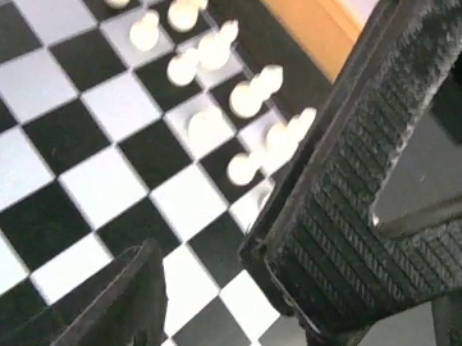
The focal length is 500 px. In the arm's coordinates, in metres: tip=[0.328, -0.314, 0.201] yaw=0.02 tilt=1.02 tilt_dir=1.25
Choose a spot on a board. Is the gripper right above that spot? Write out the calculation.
Board: pixel (41, 153)
Spot straight below the gripper: (300, 275)
Offset right in the picture ≈ -0.051 m
Offset up in the picture ≈ 0.075 m
Picture right, in the arm's axes = (cos(yaw), sin(yaw)) = (cos(0.02), sin(0.02)) = (1.000, 0.020)
Picture up, in the arm's axes = (-sin(yaw), cos(yaw)) = (-0.020, 1.000)
Move = offset right · picture right + offset up · picture up = -0.051 · (1.000, 0.020) + 0.075 · (-0.020, 1.000) = (-0.052, 0.074) m
New position = tip + move = (0.328, -0.314) + (-0.052, 0.074) = (0.276, -0.240) m
Distance to move = √((-0.052)² + 0.074²) = 0.090 m
Lined up (within 0.02 m)? 0.090 ≥ 0.02, so no
